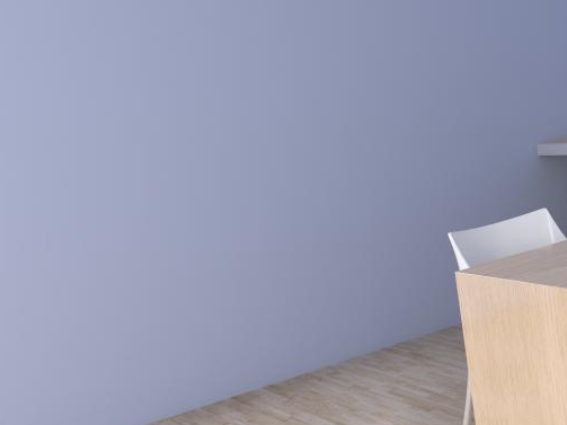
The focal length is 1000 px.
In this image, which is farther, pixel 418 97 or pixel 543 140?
pixel 543 140

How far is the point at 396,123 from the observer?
16.2 ft

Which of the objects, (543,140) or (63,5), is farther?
(543,140)

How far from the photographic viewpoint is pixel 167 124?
4395mm

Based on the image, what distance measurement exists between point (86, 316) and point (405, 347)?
61.5 inches

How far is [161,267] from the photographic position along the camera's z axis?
14.4 feet

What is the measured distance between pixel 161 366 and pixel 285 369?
1.99ft

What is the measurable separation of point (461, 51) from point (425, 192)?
752 millimetres

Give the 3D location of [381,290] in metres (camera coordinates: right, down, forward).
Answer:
(0.49, 0.39, 4.93)

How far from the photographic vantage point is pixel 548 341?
269 cm

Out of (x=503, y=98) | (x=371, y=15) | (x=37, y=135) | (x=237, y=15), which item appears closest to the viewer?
(x=37, y=135)

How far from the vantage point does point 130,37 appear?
14.1ft

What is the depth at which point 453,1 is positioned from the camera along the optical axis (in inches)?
199

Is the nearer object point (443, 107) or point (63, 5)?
point (63, 5)

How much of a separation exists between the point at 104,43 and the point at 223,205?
33.7 inches

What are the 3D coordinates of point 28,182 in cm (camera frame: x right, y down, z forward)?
(-101, -12, 414)

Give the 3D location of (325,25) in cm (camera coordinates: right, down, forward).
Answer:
(20, -88, 472)

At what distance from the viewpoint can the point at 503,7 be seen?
520 cm

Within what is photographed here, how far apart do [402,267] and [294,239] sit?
0.63 m

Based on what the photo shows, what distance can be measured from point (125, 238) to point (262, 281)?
67cm

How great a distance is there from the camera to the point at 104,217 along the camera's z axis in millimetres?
4284

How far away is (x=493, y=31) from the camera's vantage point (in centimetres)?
518

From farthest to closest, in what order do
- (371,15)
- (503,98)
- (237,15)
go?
(503,98), (371,15), (237,15)
